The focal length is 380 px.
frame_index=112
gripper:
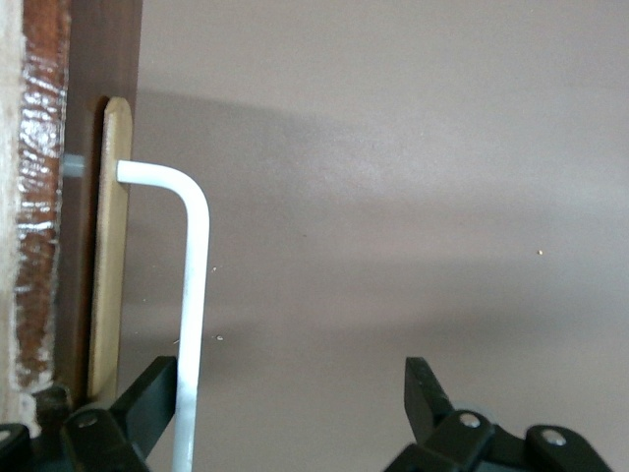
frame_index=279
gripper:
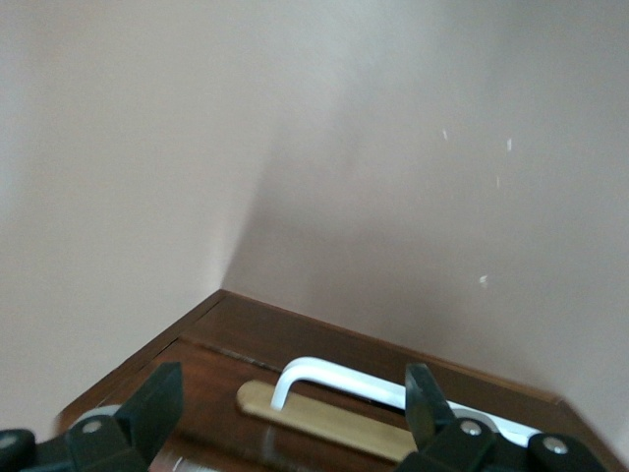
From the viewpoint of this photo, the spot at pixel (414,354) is 360 millimetres away.
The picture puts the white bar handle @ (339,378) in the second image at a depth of 212 millimetres.
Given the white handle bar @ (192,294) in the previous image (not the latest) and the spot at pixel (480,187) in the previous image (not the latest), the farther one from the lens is the spot at pixel (480,187) in the previous image (not the latest).
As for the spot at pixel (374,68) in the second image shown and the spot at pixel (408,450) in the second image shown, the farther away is the spot at pixel (374,68) in the second image shown.
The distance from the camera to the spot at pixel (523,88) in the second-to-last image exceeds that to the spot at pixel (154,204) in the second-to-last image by 81 millimetres.
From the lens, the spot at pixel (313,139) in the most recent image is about 347 millimetres away.
